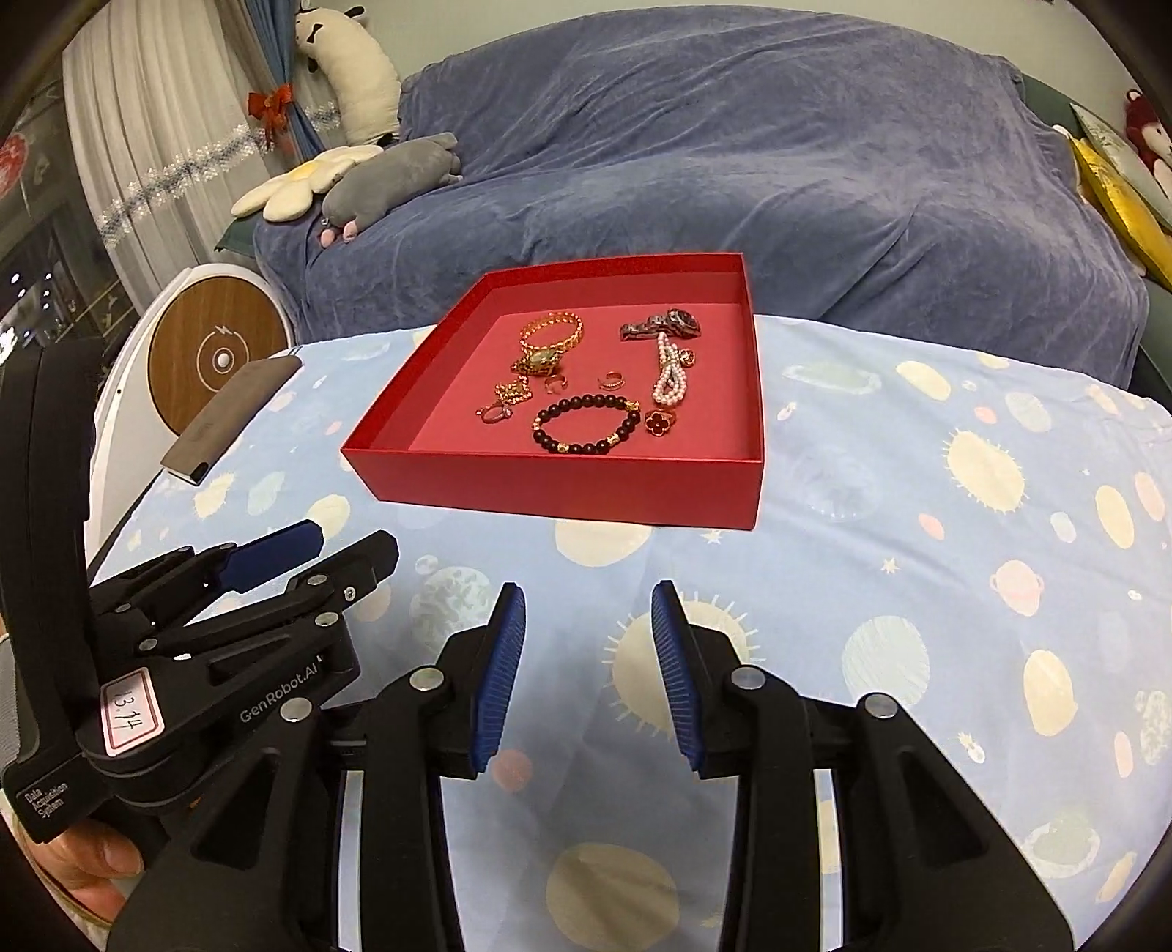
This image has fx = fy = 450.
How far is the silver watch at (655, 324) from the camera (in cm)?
35.6
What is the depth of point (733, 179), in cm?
64.5
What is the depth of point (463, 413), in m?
0.33
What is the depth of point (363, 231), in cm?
93.2
